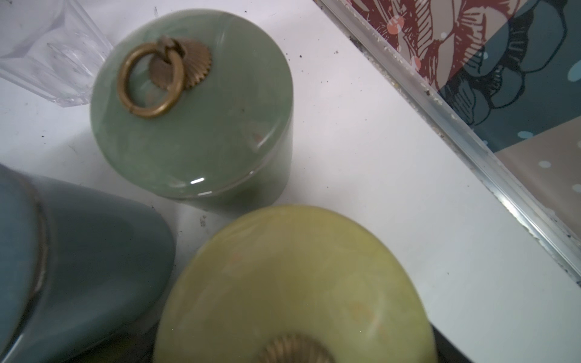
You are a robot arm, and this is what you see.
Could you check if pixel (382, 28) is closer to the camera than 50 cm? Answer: Yes
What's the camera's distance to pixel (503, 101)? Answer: 19.3 cm
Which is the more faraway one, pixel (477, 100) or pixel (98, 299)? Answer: Pixel (477, 100)
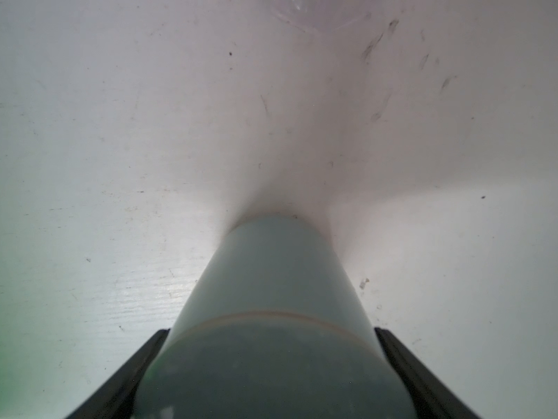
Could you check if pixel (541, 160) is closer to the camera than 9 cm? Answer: No
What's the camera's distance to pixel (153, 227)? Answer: 14.1 cm
